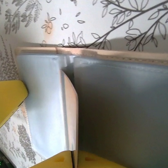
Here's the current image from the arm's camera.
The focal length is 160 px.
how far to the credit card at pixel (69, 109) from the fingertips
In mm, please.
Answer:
29 mm
